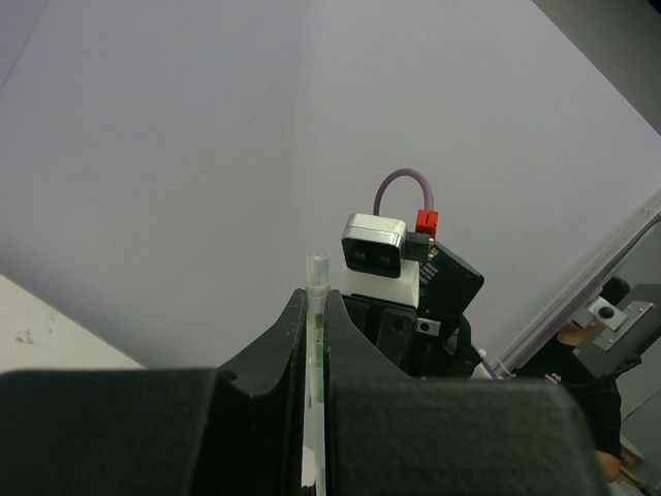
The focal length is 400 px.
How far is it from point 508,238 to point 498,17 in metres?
0.37

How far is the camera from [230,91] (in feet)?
2.24

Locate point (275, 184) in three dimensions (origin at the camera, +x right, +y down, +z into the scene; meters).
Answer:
(-0.111, -0.120, 0.726)

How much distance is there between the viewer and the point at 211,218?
0.74m

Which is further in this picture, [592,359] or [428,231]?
[592,359]

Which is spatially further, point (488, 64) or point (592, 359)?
point (592, 359)

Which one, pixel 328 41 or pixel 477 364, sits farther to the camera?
pixel 328 41

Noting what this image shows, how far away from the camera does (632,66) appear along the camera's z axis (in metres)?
2.03

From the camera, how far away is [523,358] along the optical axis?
0.80 metres

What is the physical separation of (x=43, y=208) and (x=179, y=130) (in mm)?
298

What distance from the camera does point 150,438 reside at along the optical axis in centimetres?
3.8

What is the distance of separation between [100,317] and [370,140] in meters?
0.63

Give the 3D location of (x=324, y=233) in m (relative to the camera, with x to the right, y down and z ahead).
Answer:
(-0.023, -0.034, 0.750)

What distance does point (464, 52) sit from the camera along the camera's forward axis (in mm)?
660

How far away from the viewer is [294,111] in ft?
2.27

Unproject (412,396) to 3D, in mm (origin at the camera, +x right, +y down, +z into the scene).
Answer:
(8, 15, 41)

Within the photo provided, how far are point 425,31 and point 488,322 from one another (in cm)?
54.4

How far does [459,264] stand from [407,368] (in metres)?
0.11

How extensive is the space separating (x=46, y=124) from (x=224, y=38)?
1.150 feet

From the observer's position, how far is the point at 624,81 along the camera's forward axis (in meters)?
2.04

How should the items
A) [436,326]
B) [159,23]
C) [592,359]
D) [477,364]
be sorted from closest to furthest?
[436,326] → [477,364] → [159,23] → [592,359]

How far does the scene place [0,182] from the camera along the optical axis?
723mm

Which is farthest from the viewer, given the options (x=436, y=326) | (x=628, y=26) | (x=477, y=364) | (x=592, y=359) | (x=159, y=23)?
(x=628, y=26)
